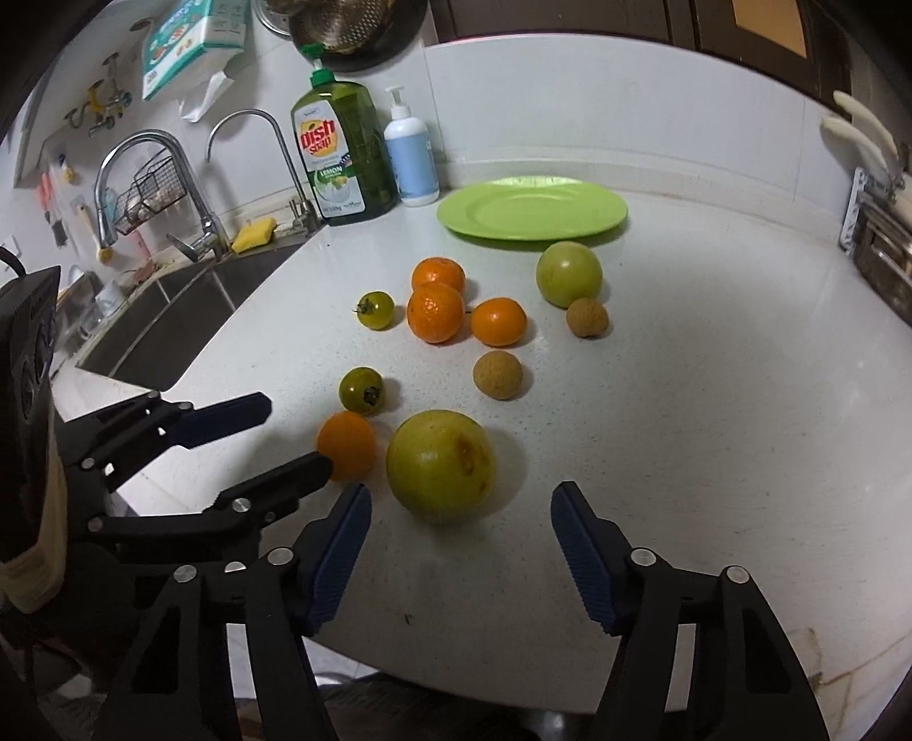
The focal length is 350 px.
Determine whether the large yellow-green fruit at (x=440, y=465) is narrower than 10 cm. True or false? True.
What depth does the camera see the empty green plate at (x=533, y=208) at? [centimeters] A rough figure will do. 38
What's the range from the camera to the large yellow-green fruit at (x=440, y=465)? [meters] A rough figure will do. 0.13
